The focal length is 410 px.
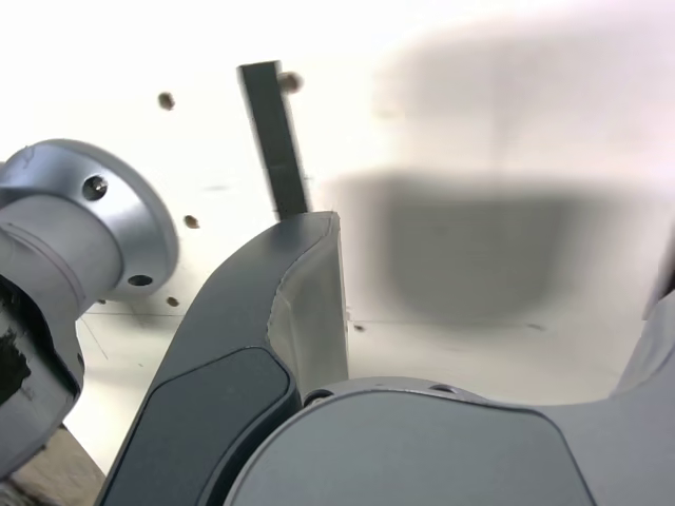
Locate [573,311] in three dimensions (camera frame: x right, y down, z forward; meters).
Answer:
(0.128, 0.031, 0.218)

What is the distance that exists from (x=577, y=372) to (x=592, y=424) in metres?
0.222

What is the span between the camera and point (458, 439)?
0.176ft

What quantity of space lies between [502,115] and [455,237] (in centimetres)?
6.2

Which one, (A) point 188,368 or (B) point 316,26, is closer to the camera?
(A) point 188,368

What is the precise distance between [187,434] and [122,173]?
0.628 feet

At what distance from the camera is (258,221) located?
225mm

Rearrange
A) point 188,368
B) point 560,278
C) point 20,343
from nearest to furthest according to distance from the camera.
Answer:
point 188,368 < point 20,343 < point 560,278

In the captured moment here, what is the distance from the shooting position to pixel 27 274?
178mm

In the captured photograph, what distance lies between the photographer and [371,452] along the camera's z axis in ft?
0.176

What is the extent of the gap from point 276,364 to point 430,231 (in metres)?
0.152

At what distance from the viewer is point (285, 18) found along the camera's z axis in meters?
0.167

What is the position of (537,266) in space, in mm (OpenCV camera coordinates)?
(103, 6, 208)

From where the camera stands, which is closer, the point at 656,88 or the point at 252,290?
the point at 252,290

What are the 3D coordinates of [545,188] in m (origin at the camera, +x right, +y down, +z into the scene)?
(0.096, -0.030, 0.185)

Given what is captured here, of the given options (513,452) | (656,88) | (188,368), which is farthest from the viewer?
(656,88)

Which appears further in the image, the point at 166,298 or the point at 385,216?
the point at 166,298

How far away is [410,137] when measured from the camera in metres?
0.184

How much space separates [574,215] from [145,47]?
211mm

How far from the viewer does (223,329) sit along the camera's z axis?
0.080 m

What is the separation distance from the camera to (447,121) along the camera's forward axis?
17.8cm

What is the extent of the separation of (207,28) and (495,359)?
0.233 m

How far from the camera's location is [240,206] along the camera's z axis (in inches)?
8.74
